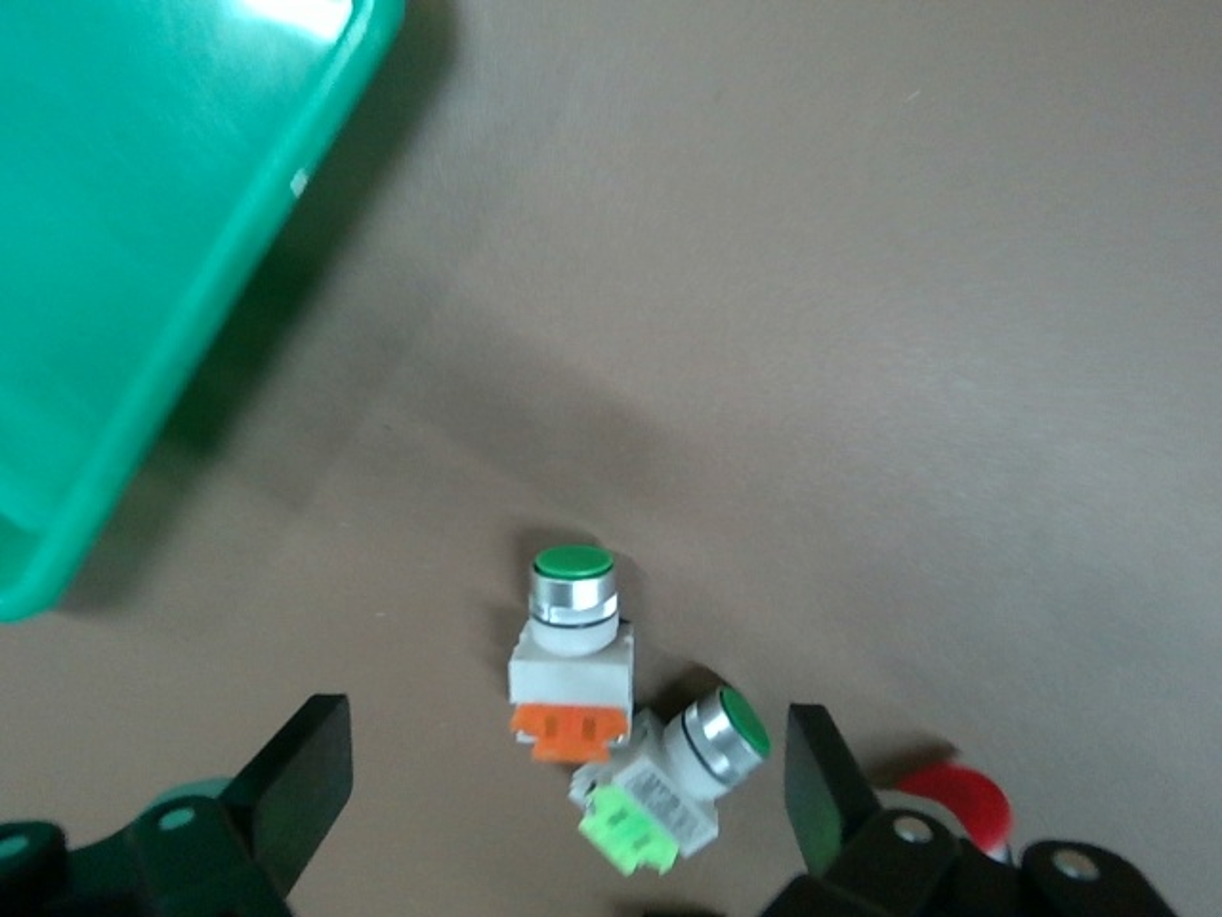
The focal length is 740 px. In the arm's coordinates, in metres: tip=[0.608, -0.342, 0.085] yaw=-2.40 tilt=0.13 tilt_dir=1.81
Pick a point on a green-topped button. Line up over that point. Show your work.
Green-topped button: at (569, 562)
Going straight down, the gripper lands at: (596, 628)
Offset right in the picture ≈ -0.009 m
Offset up in the picture ≈ 0.019 m
Picture right, in the arm's axes = (cos(yaw), sin(yaw)) = (cos(-2.40), sin(-2.40)) = (-0.737, -0.675)
Picture up, in the arm's axes = (-sin(yaw), cos(yaw)) = (0.675, -0.737)
Move = offset right × picture right + offset up × picture up = -0.009 × (-0.737, -0.675) + 0.019 × (0.675, -0.737) = (0.019, -0.008) m
Target = tip + move = (0.608, -0.342) + (0.019, -0.008) = (0.627, -0.350) m
Distance to move = √(0.019² + (-0.008)²) = 0.021 m
Lined up before the move (within 0.02 m)? 0.021 ≥ 0.02, so no
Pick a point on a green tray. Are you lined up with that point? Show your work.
Green tray: at (167, 132)
Going straight down, the gripper lands at: (596, 628)
Offset right in the picture ≈ -0.128 m
Offset up in the picture ≈ 0.152 m
Picture right, in the arm's axes = (cos(yaw), sin(yaw)) = (cos(-2.40), sin(-2.40)) = (-0.737, -0.675)
Picture up, in the arm's axes = (-sin(yaw), cos(yaw)) = (0.675, -0.737)
Move = offset right × picture right + offset up × picture up = -0.128 × (-0.737, -0.675) + 0.152 × (0.675, -0.737) = (0.197, -0.026) m
Target = tip + move = (0.608, -0.342) + (0.197, -0.026) = (0.805, -0.368) m
Distance to move = √(0.197² + (-0.026)²) = 0.199 m
Lined up (within 0.02 m)? 0.199 ≥ 0.02, so no
